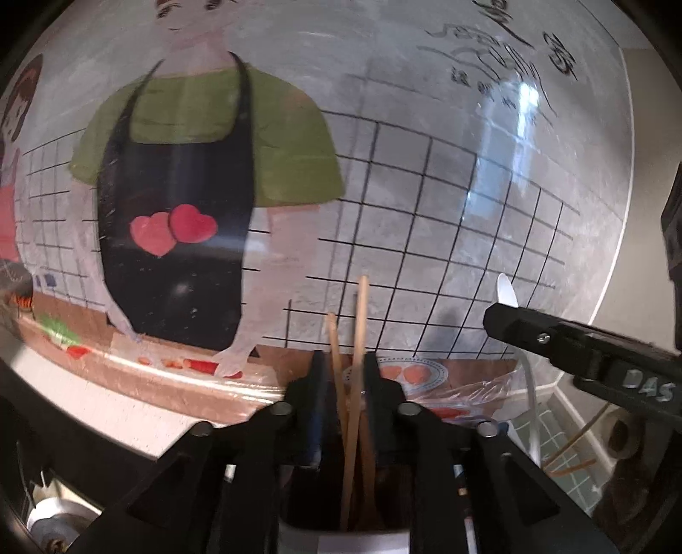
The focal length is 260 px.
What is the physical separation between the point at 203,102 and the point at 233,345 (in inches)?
8.02

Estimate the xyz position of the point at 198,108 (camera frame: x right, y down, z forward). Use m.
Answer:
(-0.103, -0.128, 0.134)

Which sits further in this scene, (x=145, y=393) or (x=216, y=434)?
(x=145, y=393)

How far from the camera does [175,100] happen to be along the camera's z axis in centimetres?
12.7

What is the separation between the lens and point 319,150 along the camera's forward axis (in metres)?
0.159

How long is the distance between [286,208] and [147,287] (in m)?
0.146

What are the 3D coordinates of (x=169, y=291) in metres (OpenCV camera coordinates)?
(-0.149, 0.003, 0.192)

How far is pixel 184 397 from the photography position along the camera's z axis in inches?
9.11

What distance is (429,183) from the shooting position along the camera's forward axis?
174 millimetres

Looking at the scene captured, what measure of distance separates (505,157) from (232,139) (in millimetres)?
211

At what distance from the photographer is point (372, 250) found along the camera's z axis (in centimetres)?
19.4

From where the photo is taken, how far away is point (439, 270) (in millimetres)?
205

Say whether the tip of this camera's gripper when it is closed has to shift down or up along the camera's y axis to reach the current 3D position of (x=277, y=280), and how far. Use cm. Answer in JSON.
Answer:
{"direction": "up", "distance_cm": 4.0}

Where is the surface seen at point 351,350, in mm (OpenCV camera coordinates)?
(8, 56, 231)

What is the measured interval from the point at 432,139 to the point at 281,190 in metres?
0.114

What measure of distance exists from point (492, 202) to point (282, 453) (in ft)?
0.721

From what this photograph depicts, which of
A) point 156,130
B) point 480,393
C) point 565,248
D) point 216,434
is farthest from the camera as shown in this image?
point 480,393

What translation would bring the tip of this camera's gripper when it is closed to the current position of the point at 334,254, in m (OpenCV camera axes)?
(-0.006, -0.059, 0.062)

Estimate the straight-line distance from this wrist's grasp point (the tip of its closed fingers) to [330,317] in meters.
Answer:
0.085

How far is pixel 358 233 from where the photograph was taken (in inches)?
7.36

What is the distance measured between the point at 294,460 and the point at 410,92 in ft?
0.703

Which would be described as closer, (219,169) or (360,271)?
(219,169)

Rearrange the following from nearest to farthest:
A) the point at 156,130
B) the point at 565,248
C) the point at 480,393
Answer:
the point at 156,130 < the point at 565,248 < the point at 480,393

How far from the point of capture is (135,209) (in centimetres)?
15.8

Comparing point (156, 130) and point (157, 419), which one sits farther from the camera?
point (157, 419)

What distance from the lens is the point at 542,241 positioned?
20.2cm

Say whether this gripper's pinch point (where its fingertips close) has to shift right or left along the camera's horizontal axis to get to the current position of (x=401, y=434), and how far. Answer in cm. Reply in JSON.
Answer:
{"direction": "right", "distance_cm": 1.9}
